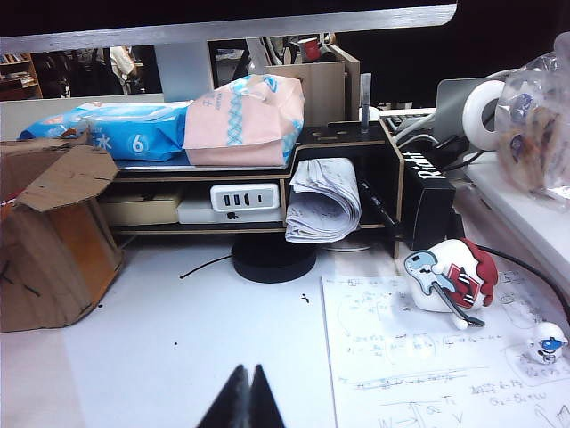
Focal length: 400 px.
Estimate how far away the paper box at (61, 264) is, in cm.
38.1
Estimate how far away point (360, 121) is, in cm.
62.0
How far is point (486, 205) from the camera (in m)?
0.595
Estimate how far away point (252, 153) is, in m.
0.431
